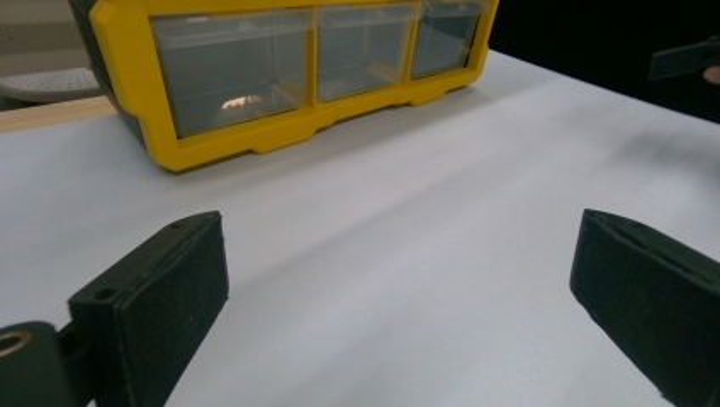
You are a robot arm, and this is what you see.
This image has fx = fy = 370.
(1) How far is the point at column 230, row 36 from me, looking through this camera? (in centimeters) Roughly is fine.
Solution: 24 cm
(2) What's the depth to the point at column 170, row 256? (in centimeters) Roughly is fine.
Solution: 7 cm
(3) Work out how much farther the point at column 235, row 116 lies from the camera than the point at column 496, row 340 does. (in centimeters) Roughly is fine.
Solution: 10 cm
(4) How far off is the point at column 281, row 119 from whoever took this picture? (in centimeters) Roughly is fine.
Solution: 31 cm
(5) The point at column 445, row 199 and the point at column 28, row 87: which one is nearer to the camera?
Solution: the point at column 445, row 199
